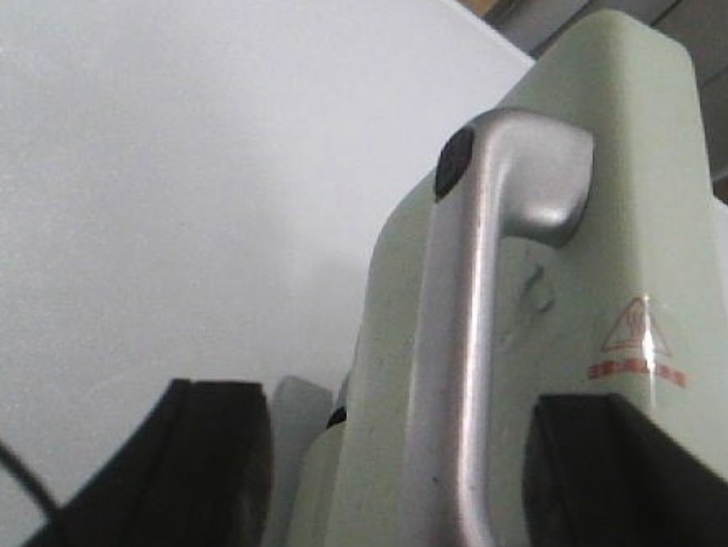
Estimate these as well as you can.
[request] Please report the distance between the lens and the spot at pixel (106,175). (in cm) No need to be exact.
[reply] about 39 centimetres
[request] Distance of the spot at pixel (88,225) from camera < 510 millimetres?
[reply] yep
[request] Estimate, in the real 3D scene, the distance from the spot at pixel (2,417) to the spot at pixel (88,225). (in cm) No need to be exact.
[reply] about 9 centimetres
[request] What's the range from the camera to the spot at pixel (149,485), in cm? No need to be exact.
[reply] about 9 centimetres
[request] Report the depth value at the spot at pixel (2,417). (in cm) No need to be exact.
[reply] about 33 centimetres
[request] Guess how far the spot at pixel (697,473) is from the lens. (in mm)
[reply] about 89 millimetres
